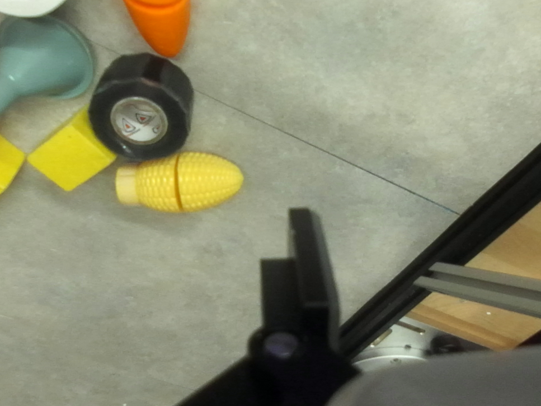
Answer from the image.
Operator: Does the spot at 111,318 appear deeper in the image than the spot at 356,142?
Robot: Yes
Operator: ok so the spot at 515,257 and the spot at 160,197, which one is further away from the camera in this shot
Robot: spot at 515,257
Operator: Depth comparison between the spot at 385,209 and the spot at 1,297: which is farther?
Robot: spot at 1,297
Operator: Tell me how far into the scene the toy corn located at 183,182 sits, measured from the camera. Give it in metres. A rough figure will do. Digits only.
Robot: 0.37
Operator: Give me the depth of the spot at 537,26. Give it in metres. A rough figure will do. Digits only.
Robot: 0.33
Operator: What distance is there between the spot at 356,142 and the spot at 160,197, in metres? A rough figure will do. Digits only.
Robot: 0.13
